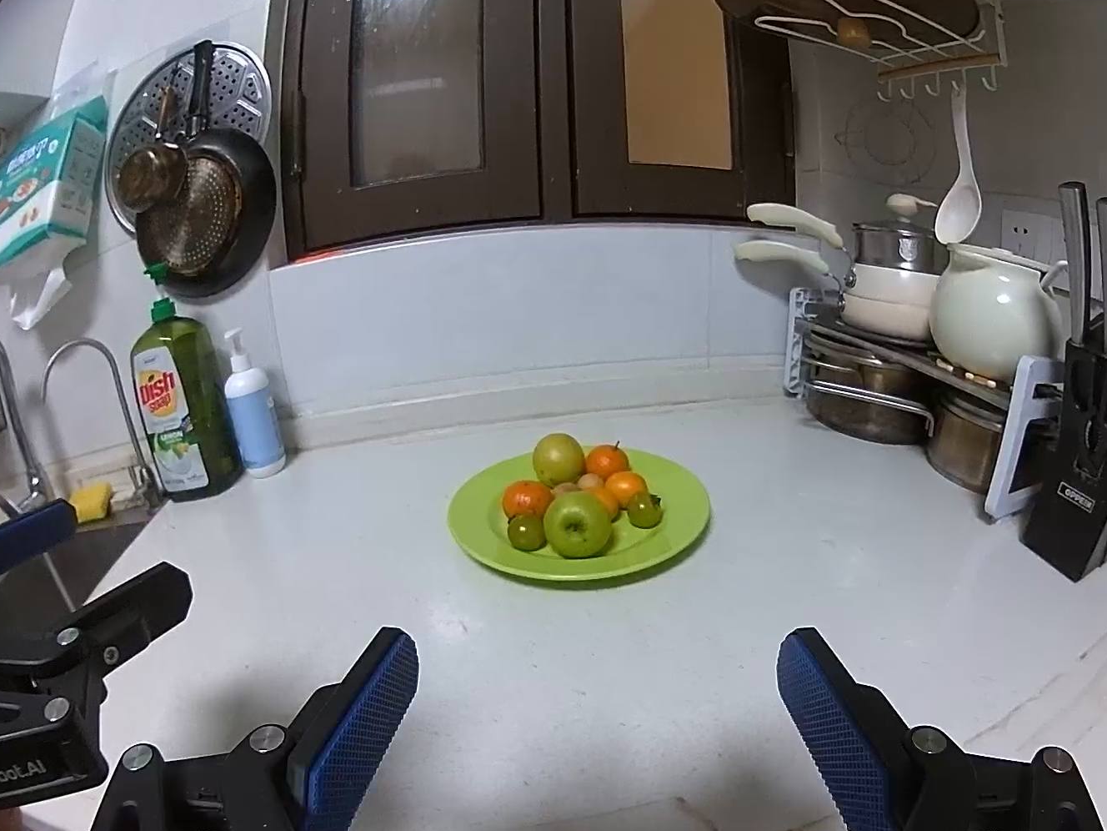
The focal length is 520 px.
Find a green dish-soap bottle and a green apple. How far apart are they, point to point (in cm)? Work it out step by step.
Green dish-soap bottle: at (175, 370), depth ≈ 42.7 cm
Green apple: at (578, 528), depth ≈ 36.6 cm
Gap in the image plane ≈ 49.4 cm
Depth gap = 42.7 − 36.6 = 6.1 cm
Straight-line distance = √(gap in the image plane² + depth gap²) = √(49.4² + 6.1²) = 49.8 cm
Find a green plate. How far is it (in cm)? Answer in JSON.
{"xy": [476, 520], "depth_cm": 41.9}
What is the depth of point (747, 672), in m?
0.282
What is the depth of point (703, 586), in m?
0.357
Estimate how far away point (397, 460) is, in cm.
56.8
